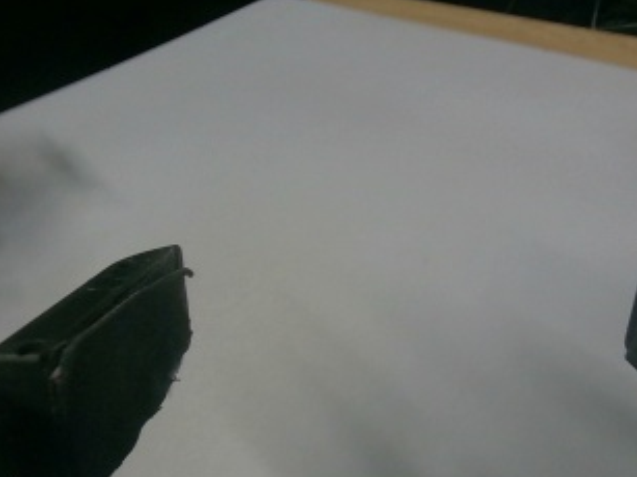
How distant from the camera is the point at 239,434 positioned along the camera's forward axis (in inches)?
7.72

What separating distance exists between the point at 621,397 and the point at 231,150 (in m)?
0.297

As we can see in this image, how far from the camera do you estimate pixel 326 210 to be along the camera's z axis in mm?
285

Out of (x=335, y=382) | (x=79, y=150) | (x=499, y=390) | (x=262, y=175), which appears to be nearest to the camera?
(x=499, y=390)

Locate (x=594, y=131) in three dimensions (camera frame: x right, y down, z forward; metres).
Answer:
(0.183, -0.071, 0.282)

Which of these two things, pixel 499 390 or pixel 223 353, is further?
pixel 223 353

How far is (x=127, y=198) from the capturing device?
34.1cm

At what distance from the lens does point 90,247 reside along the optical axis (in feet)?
1.015

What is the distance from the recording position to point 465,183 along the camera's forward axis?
0.274 meters

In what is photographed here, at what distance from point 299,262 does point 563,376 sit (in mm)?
145

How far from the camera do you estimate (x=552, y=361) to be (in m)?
0.185

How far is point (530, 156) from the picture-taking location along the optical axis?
0.278 metres

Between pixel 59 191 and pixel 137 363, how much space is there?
345 millimetres

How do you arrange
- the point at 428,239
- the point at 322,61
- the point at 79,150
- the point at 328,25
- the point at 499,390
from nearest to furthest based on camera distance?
1. the point at 499,390
2. the point at 428,239
3. the point at 79,150
4. the point at 322,61
5. the point at 328,25

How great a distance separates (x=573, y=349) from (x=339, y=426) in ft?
0.349

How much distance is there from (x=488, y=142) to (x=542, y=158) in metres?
0.038

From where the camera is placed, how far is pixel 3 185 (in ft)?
1.283

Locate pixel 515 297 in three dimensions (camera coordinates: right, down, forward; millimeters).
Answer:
(96, 29, 210)

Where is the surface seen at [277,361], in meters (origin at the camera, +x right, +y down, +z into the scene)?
(-0.019, 0.059, 0.217)

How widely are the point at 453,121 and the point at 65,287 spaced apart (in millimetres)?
279

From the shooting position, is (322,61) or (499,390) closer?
(499,390)

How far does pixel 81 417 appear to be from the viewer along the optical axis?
62 millimetres

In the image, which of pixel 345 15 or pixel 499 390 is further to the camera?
pixel 345 15
